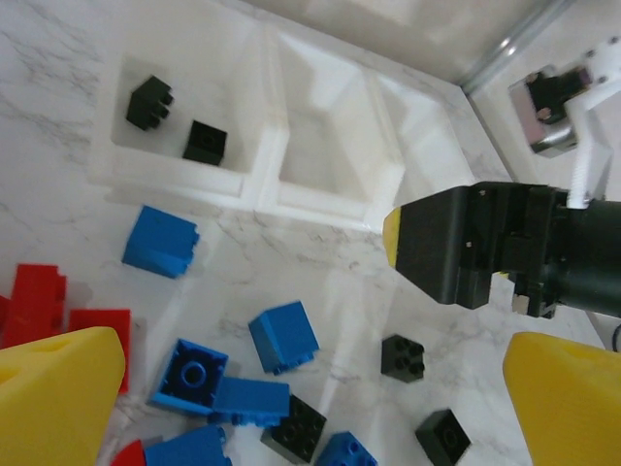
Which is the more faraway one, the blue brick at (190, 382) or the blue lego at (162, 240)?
The blue lego.

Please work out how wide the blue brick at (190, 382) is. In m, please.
0.031 m.

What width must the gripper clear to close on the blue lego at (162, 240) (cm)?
4.1 cm.

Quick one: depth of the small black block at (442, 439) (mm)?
292 mm.

